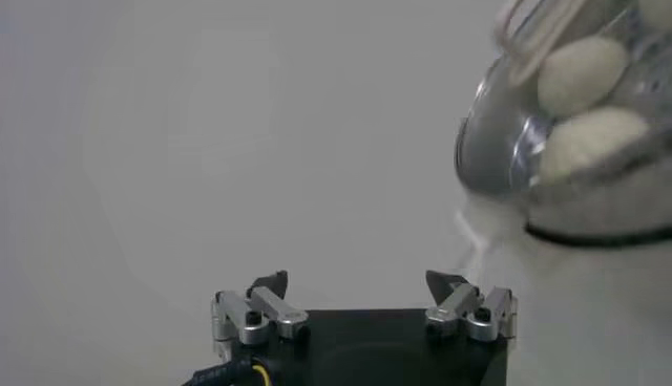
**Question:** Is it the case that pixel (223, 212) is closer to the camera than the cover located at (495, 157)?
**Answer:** No

